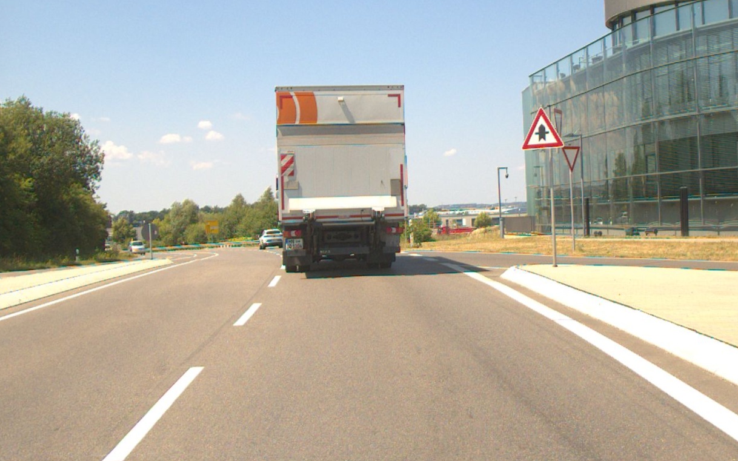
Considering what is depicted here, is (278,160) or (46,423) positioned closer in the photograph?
(46,423)

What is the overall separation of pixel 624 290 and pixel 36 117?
226 feet

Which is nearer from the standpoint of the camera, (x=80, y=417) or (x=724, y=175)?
(x=80, y=417)

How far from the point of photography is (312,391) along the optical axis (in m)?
7.77

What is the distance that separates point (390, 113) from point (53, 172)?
60716 mm

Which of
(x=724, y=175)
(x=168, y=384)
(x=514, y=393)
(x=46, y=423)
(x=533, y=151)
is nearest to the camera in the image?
(x=46, y=423)

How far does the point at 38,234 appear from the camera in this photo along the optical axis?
76.6 meters

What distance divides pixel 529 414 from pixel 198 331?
19.0 ft

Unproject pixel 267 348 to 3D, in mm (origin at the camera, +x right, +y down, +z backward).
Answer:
(-1021, 1131, -10041)

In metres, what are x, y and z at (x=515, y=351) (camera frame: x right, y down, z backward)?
(1.40, 1.10, -9.32)

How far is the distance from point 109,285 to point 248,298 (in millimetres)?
6132

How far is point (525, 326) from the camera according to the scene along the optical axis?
11020 mm

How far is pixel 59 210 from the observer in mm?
80255

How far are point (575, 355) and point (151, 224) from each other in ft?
90.4

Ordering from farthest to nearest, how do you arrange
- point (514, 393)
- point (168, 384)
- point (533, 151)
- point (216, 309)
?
point (533, 151) → point (216, 309) → point (168, 384) → point (514, 393)

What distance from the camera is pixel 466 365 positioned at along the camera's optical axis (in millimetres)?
8557

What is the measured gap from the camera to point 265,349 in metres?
9.97

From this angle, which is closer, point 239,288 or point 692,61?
point 239,288

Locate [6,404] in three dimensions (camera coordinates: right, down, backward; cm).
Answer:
(-273, 125, -766)

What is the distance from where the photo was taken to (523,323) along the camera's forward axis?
37.2 feet

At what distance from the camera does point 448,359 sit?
29.5 feet

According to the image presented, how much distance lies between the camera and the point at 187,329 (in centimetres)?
1216

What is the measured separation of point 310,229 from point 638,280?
6.57m
